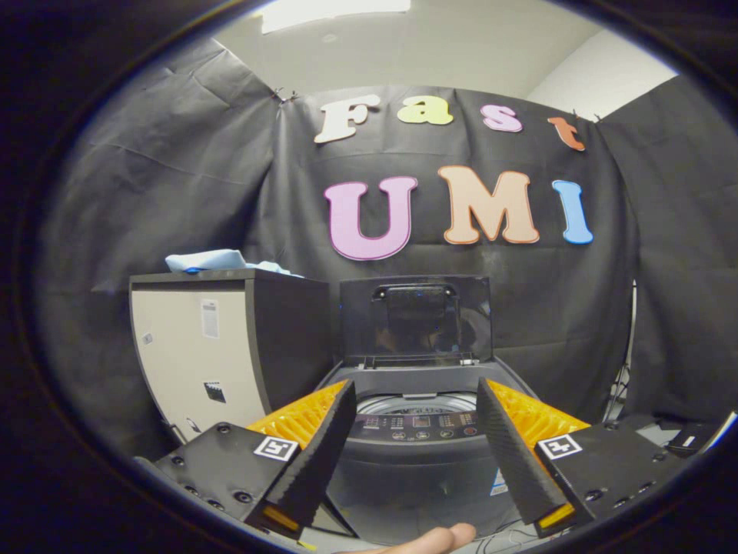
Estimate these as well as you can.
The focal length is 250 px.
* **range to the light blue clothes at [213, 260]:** 0.328 m
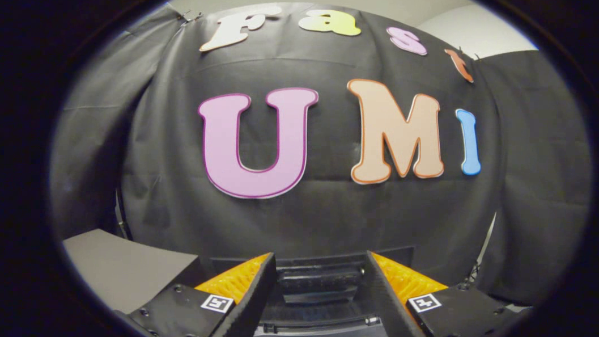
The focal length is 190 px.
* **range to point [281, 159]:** 0.424 m
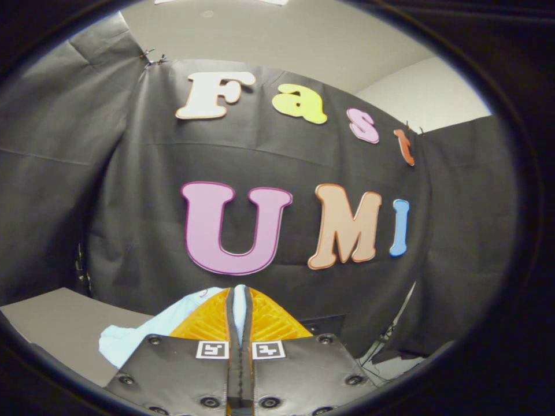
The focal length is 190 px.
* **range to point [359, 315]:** 0.613 m
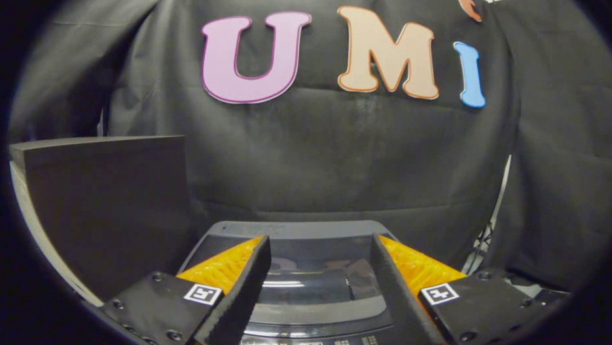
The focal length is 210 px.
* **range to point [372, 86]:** 0.493 m
